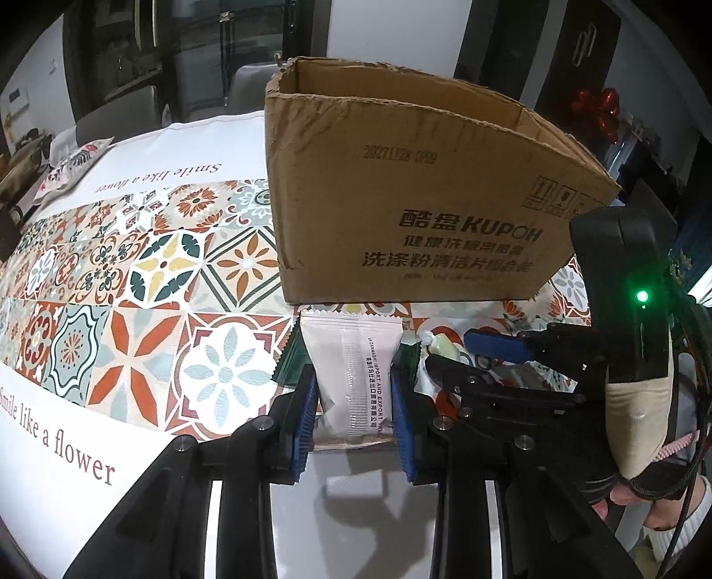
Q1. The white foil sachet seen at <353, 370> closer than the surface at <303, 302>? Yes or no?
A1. yes

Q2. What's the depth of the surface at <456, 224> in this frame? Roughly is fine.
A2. 14 centimetres

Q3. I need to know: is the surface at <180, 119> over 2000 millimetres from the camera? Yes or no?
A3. no

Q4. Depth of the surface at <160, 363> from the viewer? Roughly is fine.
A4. 17 centimetres

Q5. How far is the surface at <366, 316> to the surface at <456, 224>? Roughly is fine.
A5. 7 centimetres

